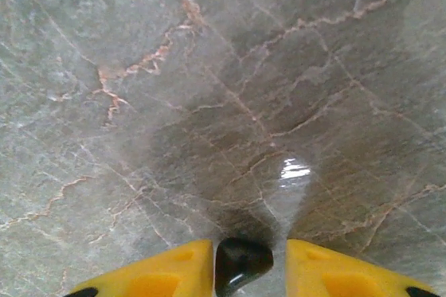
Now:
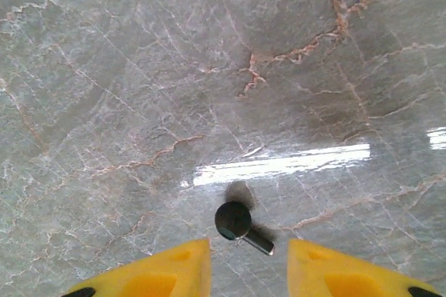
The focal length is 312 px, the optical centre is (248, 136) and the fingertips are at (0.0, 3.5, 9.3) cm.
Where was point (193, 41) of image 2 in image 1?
[29, 63]
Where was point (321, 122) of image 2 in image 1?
[213, 147]
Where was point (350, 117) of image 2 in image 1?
[247, 137]
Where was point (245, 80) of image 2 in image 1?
[105, 105]
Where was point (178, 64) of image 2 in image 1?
[24, 94]
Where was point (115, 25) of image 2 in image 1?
out of view
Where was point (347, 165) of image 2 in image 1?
[264, 199]
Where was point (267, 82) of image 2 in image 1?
[130, 104]
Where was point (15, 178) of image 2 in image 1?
out of view
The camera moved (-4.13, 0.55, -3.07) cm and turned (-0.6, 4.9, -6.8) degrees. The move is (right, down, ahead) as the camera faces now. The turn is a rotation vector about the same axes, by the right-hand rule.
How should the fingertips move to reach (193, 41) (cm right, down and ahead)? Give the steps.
Match in image 1: (29, 63)
Lens distortion: small
With the camera's turn undone = (29, 63) rotated by (0.6, -4.9, 6.8) degrees = (-3, 26)
Shift in x = -3 − 193 = -196 px
Pixels from centre = -3 − 248 = -251 px
Depth = (focal length × move right − pixels from centre × move ahead) ÷ shift = (312 × (-4.13) − (-251) × (-3.07)) ÷ (-196) = (-1288.56 − 770.57) ÷ (-196) = -2059.13 ÷ (-196) = 10.5 cm
Right of the camera = (x − centre x) × depth ÷ focal length = (193 − 248) × 10.5 ÷ 312 = -1.9 cm
Down from the camera = (y − centre y) × depth ÷ focal length = (41 − 136) × 10.5 ÷ 312 = -3.2 cm
Offset = (right, down, depth) − fingertips = (-1.9, -3.2, 10.5) − (0.0, 3.5, 9.3) = (-1.9, -6.7, 1.2) cm
Would closing now pinch that exact spot? no
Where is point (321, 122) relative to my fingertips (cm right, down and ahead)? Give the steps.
Match in image 1: (213, 147)
Lens distortion: small
With the camera's turn undone = (213, 147) rotated by (0.6, -4.9, 6.8) degrees = (185, 138)
Shift in x = 185 − 321 = -136 px
Pixels from centre = 185 − 248 = -63 px
Depth = (focal length × move right − pixels from centre × move ahead) ÷ shift = (312 × (-4.13) − (-63) × (-3.07)) ÷ (-136) = (-1288.56 − 193.41) ÷ (-136) = -1481.97 ÷ (-136) = 10.9 cm
Right of the camera = (x − centre x) × depth ÷ focal length = (321 − 248) × 10.9 ÷ 312 = 2.6 cm
Down from the camera = (y − centre y) × depth ÷ focal length = (122 − 136) × 10.9 ÷ 312 = -0.5 cm
Offset = (right, down, depth) − fingertips = (2.6, -0.5, 10.9) − (0.0, 3.5, 9.3) = (2.6, -4.0, 1.6) cm
Would closing now pinch that exact spot? no
